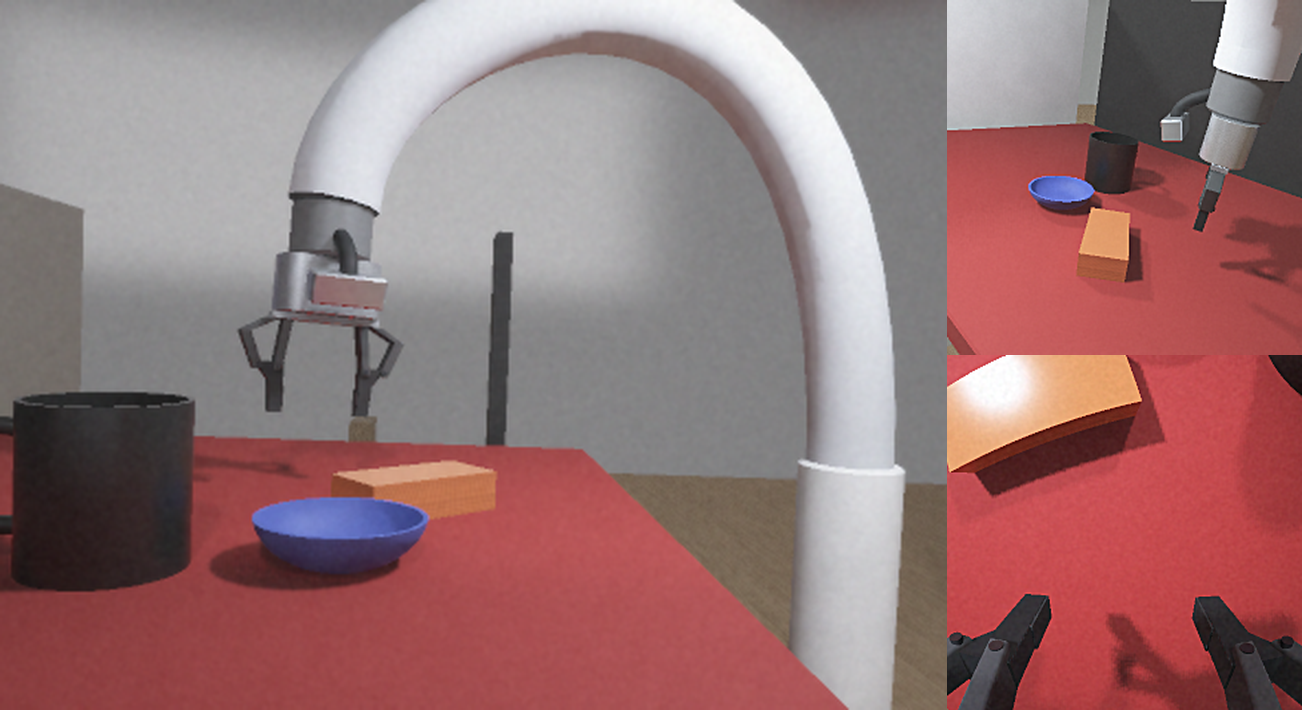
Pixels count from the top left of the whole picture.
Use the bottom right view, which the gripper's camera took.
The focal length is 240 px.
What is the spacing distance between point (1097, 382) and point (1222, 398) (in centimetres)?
8.5

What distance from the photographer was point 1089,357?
0.326 feet

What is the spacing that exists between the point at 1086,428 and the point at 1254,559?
0.475 feet

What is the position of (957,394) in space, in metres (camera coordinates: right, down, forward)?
(-0.093, -0.078, 0.096)

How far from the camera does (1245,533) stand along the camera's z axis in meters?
0.153

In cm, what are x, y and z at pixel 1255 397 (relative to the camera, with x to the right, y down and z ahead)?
(9.3, -9.6, 13.5)

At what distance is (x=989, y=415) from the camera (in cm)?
10.1

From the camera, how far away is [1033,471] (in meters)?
0.136

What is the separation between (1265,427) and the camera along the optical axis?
0.139m

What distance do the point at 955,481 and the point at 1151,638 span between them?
17.8 centimetres

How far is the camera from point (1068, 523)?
5.66 inches

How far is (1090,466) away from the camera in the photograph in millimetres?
138

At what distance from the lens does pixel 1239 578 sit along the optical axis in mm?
160

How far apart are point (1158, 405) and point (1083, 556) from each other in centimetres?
10.5
